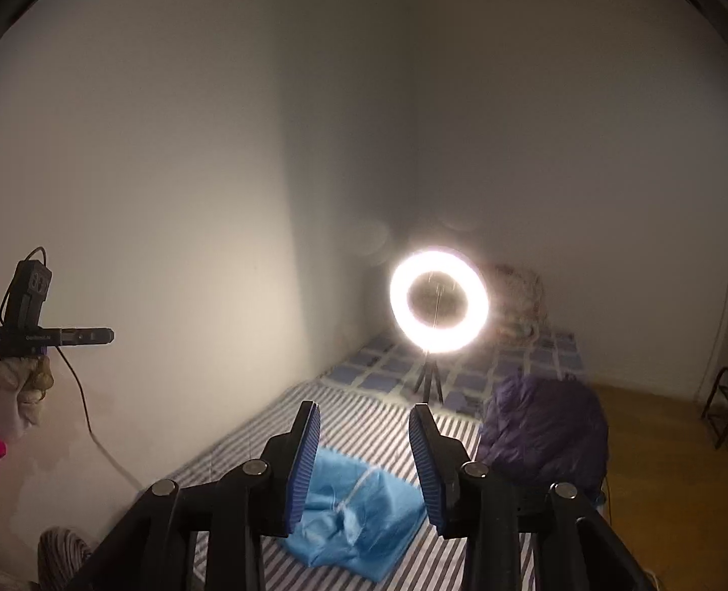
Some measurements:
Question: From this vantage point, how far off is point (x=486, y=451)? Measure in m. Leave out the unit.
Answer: 0.535

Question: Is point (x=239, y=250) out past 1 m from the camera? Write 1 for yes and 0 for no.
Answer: 0

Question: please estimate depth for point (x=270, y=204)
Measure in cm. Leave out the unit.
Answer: 83.1

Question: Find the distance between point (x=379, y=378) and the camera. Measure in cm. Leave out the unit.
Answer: 107.6

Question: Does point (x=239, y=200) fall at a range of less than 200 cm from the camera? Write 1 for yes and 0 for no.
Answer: 1

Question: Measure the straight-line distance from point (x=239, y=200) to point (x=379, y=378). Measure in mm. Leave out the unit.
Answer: 747

